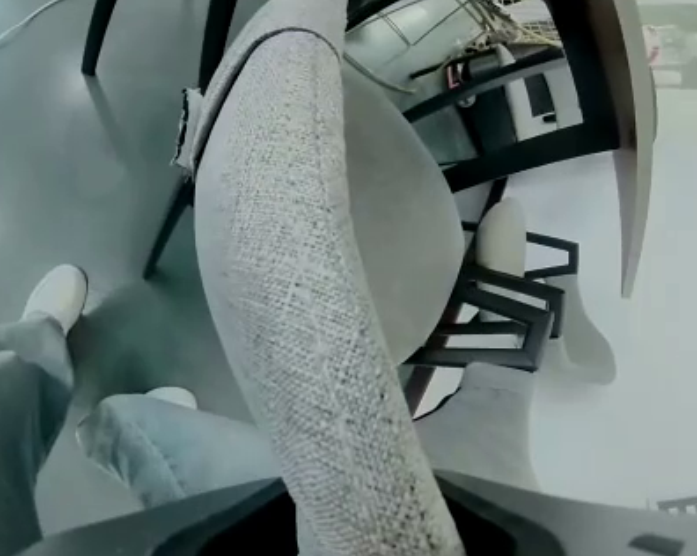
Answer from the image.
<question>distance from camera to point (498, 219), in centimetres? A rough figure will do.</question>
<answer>Looks like 65 centimetres.</answer>
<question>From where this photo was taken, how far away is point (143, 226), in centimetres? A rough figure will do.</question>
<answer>It's about 50 centimetres away.</answer>
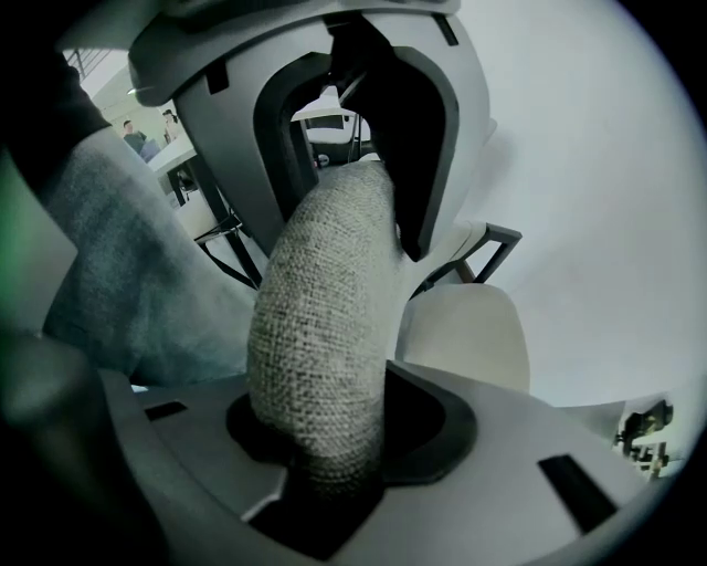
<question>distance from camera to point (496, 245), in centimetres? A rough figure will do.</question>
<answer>Looks like 69 centimetres.</answer>
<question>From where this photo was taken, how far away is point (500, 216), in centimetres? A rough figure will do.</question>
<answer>It's about 62 centimetres away.</answer>
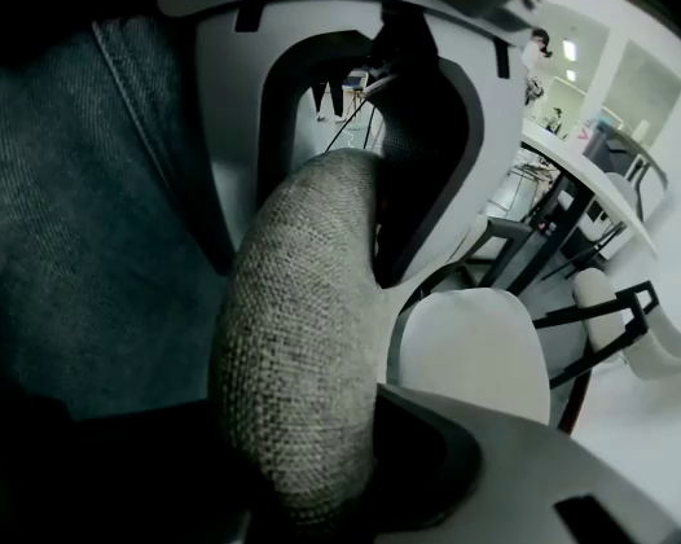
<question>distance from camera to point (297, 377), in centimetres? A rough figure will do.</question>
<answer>Looks like 5 centimetres.</answer>
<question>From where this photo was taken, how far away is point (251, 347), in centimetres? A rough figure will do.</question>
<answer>It's about 5 centimetres away.</answer>
